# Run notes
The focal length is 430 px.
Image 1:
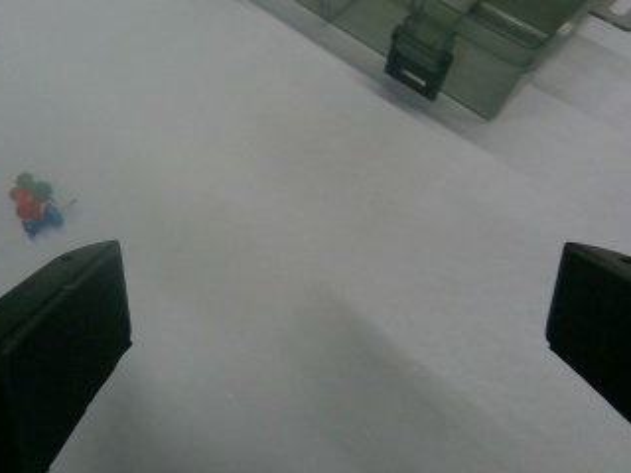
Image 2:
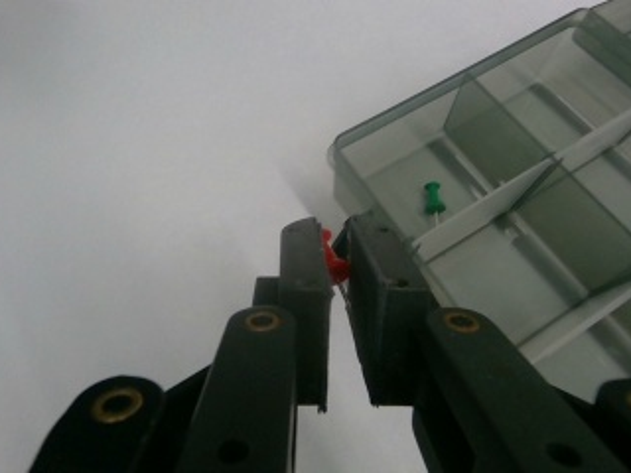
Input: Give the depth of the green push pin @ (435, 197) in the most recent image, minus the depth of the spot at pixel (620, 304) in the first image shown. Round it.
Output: 11 centimeters.
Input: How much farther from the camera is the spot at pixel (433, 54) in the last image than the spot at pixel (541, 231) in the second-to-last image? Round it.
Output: 6 centimeters.
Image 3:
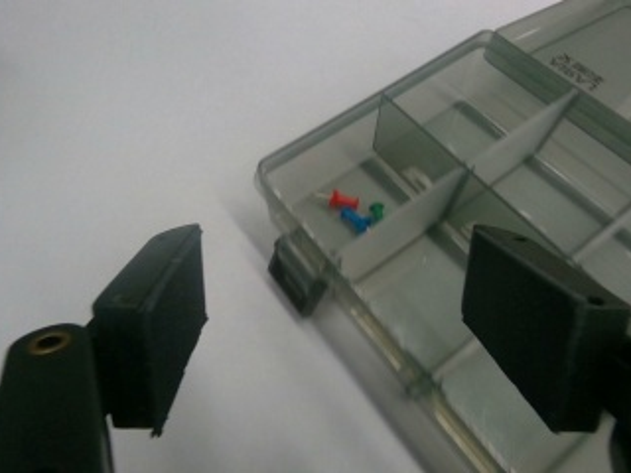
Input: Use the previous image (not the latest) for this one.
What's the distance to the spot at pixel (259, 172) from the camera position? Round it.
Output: Approximately 20 centimeters.
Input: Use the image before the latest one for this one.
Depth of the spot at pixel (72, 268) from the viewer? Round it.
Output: Approximately 18 centimeters.
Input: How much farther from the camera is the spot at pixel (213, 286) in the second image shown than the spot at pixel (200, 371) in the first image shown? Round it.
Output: 3 centimeters.
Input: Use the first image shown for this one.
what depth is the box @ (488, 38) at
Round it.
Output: Approximately 16 centimeters.
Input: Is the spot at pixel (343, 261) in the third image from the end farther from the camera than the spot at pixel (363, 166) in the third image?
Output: No.
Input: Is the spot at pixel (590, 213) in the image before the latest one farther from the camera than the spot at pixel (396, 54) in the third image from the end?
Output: No.
